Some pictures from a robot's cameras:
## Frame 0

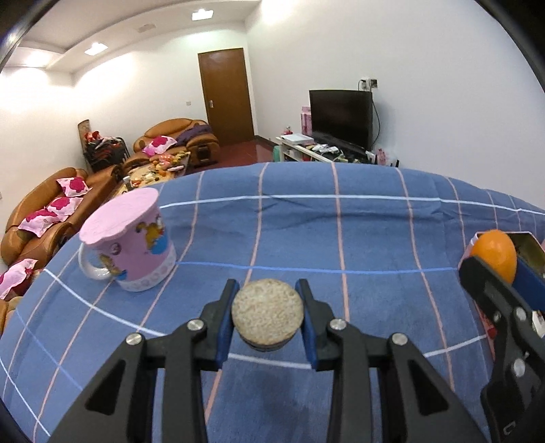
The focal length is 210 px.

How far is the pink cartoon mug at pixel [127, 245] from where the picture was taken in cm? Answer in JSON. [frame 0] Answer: {"estimate_cm": 16.1}
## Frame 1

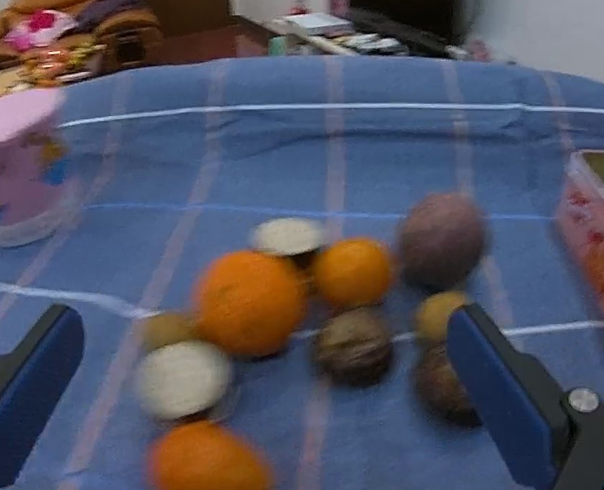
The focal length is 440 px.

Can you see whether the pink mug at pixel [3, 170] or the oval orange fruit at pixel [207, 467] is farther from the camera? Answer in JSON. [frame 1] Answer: {"estimate": "pink mug"}
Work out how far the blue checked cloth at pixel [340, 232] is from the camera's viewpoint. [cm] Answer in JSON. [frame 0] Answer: {"estimate_cm": 21.8}
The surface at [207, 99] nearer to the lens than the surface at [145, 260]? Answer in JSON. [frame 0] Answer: {"estimate": false}
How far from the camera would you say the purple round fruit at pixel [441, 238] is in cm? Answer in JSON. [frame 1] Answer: {"estimate_cm": 19.3}
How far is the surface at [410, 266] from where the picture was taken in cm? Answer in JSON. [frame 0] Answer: {"estimate_cm": 18.0}
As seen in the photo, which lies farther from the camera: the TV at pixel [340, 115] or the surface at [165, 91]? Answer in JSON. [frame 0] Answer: {"estimate": "surface at [165, 91]"}
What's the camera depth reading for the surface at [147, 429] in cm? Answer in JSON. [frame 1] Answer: {"estimate_cm": 16.1}
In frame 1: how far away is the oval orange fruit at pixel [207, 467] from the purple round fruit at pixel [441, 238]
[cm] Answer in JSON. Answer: {"estimate_cm": 13.6}
